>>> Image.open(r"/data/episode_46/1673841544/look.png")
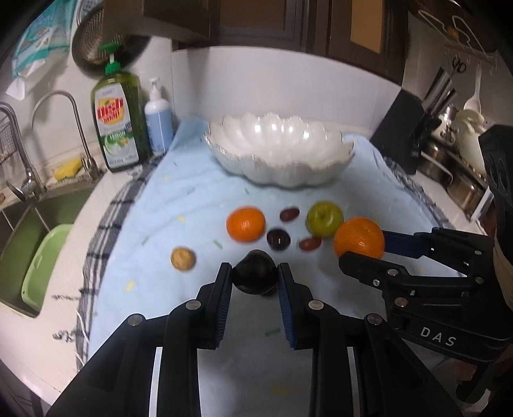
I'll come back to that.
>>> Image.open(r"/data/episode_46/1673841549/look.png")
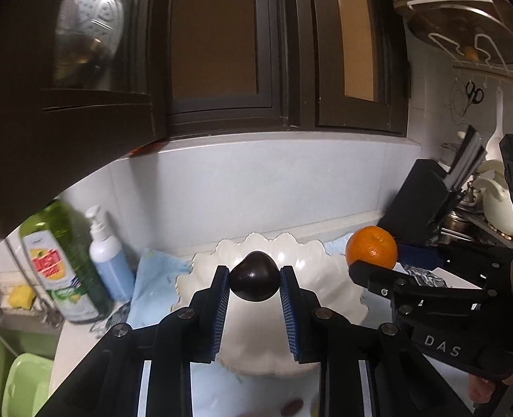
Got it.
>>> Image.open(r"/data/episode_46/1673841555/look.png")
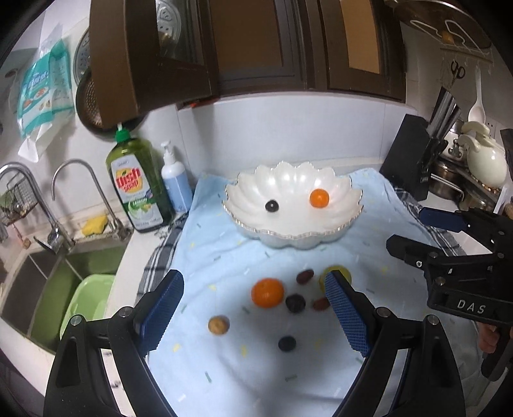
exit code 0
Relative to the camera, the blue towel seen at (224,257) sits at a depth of 13.5 in.
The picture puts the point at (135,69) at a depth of 5.0 in.
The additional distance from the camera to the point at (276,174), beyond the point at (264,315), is 9.5 in.
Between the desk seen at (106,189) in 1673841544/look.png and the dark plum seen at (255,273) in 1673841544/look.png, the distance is 14.7 in.
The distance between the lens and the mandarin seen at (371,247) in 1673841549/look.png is 5.7 in.
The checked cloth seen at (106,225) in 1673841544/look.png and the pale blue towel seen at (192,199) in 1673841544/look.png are 5.8 in apart.
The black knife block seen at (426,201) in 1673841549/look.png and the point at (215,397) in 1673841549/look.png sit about 19.6 in from each other.
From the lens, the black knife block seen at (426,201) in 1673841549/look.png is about 14.0 in away.
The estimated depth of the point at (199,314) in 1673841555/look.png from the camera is 10.1 in.
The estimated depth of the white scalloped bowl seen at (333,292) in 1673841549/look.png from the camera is 13.1 in.
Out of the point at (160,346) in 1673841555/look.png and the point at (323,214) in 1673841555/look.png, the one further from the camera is the point at (323,214) in 1673841555/look.png.
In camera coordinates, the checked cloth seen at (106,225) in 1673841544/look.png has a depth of 9.4 in.
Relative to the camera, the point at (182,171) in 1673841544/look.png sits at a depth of 13.8 in.
